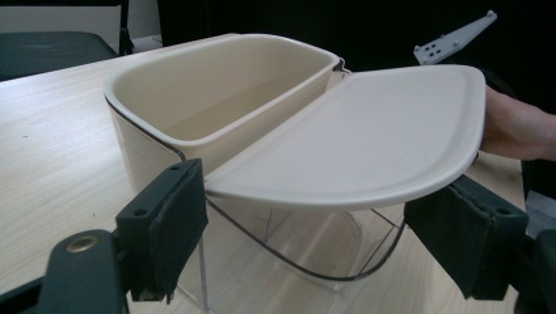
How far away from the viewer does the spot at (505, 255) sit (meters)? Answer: 0.066 meters
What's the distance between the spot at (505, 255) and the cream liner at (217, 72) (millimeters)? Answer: 190 millimeters
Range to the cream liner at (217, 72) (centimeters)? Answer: 20.6 centimeters
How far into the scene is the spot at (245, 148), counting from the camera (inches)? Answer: 5.0 inches
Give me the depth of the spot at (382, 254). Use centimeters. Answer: 24.8 centimeters
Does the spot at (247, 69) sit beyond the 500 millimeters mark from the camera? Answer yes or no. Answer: No
